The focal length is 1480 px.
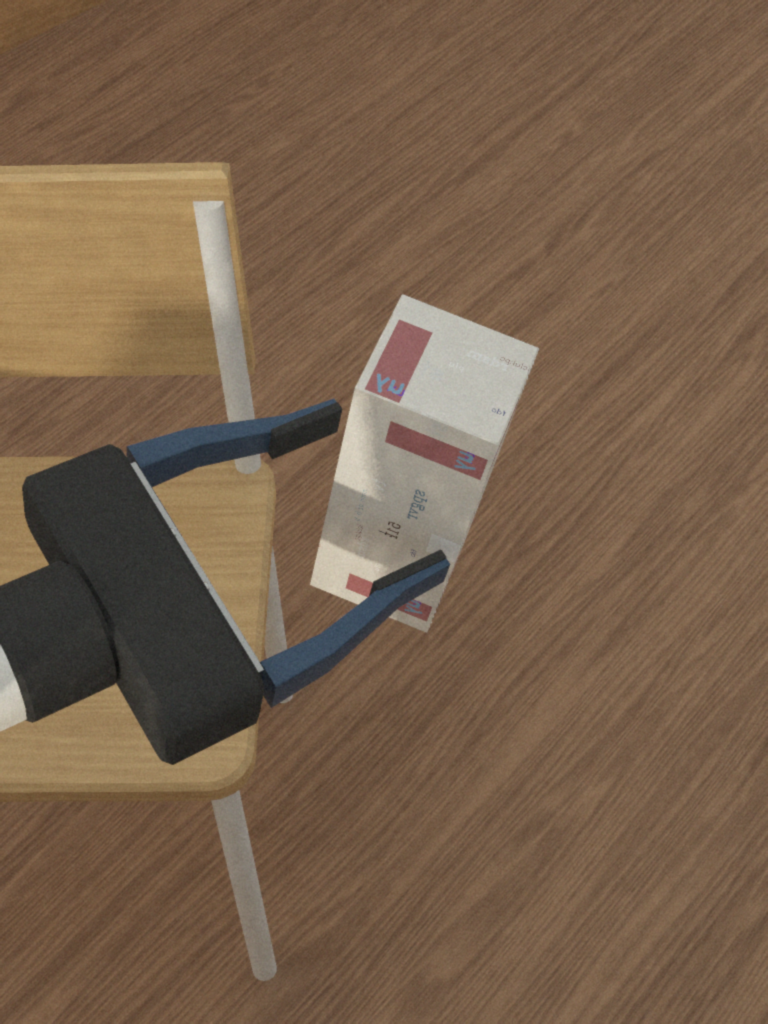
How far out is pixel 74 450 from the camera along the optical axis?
2271 millimetres

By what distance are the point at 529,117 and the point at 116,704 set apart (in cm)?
172.3

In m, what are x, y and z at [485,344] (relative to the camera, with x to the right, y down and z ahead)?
(0.049, -0.081, 0.721)

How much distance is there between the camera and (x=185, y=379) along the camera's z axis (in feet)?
7.752

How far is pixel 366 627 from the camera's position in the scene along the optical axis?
730 mm

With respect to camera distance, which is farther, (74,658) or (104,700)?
(104,700)

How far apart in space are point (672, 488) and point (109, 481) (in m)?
1.560

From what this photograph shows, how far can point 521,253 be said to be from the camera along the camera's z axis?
253.4 centimetres

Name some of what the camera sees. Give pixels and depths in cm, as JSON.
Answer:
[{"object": "box", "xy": [418, 450], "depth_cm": 71.6}]

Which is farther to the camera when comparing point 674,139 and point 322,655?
point 674,139

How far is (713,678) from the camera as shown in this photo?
6.468ft

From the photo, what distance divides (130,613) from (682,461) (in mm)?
1632

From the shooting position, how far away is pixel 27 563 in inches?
60.78

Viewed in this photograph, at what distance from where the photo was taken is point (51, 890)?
1805 mm

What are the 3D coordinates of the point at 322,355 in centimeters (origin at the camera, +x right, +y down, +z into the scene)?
(-9.9, -25.2, 238.9)

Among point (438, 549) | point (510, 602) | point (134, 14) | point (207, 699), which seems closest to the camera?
point (207, 699)

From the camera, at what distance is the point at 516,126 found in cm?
276.5

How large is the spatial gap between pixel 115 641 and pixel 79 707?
769 mm
